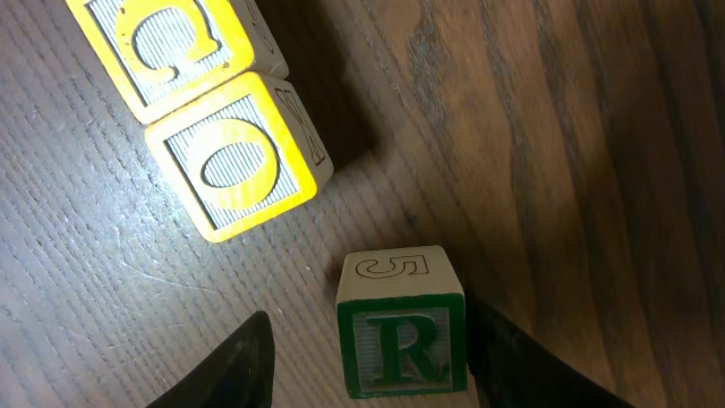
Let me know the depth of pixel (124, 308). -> Approximately 12.4 centimetres.
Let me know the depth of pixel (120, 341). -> Approximately 12.7 centimetres.
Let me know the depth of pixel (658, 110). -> Approximately 10.1 centimetres.
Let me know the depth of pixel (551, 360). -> Approximately 6.3 centimetres.
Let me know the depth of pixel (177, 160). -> Approximately 8.0 centimetres.
